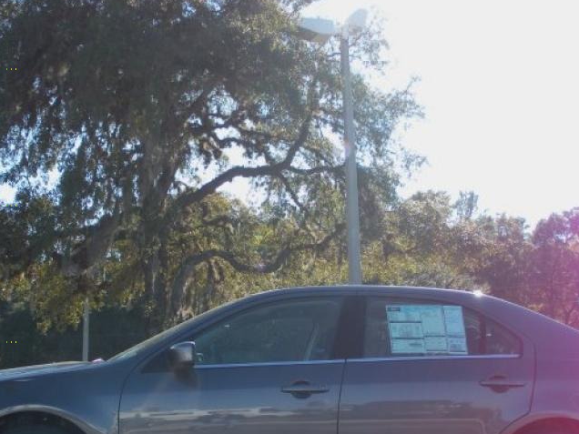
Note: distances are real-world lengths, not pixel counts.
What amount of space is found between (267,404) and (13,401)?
4.98 ft

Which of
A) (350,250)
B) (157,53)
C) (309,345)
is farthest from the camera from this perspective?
(157,53)

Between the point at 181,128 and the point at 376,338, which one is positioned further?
the point at 181,128

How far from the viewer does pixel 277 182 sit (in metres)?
19.8

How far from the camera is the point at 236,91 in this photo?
1737cm

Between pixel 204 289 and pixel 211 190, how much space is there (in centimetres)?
423

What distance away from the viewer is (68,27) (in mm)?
17104

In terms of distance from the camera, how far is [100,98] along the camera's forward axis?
16.6 metres

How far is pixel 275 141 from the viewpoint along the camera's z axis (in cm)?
1942

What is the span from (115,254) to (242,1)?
789 cm

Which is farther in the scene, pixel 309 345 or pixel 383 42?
pixel 383 42

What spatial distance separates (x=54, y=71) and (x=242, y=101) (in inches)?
150

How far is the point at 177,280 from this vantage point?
785 inches

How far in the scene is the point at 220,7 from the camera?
17093mm

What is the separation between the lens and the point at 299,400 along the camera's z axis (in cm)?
522

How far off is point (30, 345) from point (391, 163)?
135 feet

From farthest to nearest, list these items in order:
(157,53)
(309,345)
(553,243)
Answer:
1. (553,243)
2. (157,53)
3. (309,345)

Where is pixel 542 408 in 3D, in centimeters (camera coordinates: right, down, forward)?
(155, 117, 531)

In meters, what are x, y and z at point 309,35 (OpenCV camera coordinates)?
(0.33, -2.87, 13.88)

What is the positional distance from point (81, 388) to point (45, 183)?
13846 mm

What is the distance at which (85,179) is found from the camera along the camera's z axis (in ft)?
55.9

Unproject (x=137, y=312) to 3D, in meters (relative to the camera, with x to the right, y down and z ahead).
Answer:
(-5.20, 3.28, 29.79)

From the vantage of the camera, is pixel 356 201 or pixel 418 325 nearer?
pixel 418 325
